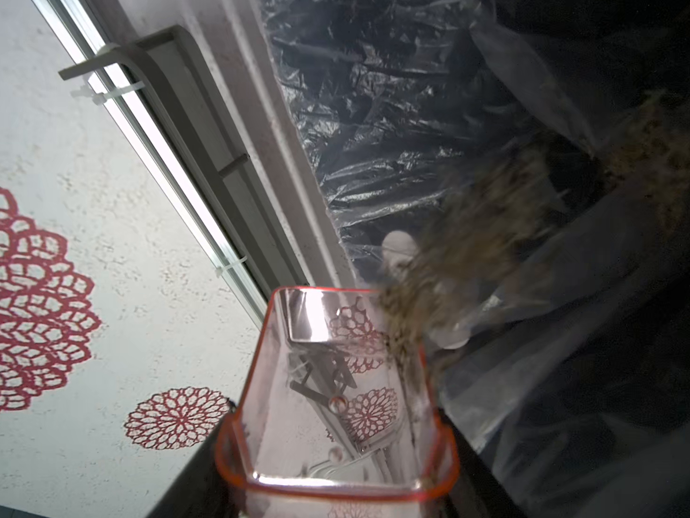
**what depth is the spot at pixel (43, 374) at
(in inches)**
16.1 in.

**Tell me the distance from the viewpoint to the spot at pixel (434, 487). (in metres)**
0.075 m.

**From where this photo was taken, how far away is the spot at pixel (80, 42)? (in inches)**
9.3 in.

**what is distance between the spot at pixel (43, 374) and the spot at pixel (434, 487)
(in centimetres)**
54.6 cm.

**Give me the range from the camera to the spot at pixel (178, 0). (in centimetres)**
27.0 cm.

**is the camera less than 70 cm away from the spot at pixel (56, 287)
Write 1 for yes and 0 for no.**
1

